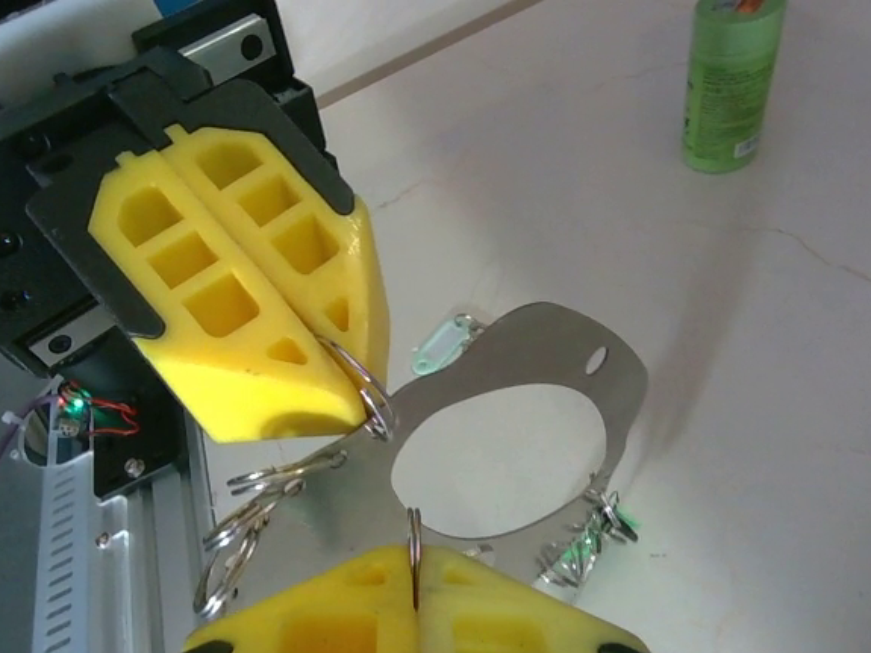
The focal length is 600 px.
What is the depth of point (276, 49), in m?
0.15
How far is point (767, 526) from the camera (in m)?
0.28
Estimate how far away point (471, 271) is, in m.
0.44
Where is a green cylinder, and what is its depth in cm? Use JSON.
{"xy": [735, 44], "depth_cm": 34.5}
